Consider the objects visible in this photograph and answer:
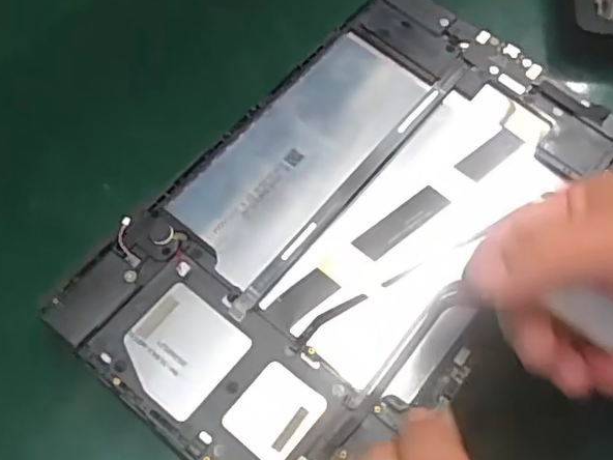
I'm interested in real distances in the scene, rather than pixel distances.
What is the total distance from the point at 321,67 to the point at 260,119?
1.66 inches

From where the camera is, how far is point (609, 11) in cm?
34.4

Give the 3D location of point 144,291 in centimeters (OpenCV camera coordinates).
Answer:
(-6.6, 2.6, 26.3)

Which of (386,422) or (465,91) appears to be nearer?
(386,422)

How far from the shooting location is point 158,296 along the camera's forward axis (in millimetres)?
263

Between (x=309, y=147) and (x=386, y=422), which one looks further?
(x=309, y=147)

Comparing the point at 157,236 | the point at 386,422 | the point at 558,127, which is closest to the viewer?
the point at 386,422

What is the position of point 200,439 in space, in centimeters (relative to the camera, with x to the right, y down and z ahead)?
(-4.0, 7.9, 23.9)

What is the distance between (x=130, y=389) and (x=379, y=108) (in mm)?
166

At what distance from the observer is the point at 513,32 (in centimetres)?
35.5

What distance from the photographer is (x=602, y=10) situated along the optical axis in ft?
1.13

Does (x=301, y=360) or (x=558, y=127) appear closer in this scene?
(x=301, y=360)

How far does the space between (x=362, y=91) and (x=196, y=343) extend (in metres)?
0.14

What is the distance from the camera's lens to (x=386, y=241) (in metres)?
0.28

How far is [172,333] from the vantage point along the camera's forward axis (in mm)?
258

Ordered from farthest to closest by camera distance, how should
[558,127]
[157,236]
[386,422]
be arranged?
[558,127] > [157,236] > [386,422]

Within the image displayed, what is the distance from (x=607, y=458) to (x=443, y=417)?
11.5cm

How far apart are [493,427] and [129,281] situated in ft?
0.57

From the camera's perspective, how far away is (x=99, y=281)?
0.26m

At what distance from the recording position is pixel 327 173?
11.27 inches

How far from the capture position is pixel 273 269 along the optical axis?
0.26m

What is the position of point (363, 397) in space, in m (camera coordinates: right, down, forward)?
(0.023, 0.066, 0.245)
